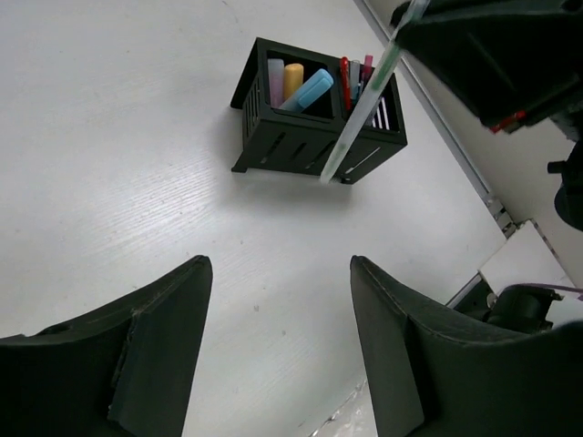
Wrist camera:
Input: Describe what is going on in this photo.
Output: A wrist or gripper camera looks down at a pale tabletop, with two dark gripper fingers at the bottom edge. A black container holding several colourful items sits on the table. At the upper right, another dark gripper or robot part is holding a pale, slender stick-like object in front of the container.
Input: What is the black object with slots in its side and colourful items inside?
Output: It is an organizer box holding pens or similar items.
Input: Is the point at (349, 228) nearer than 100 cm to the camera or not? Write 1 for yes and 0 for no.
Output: 1
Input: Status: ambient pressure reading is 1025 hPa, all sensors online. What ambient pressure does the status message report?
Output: The reported ambient pressure is 1025 hPa.
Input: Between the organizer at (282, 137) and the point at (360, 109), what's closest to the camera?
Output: point at (360, 109)
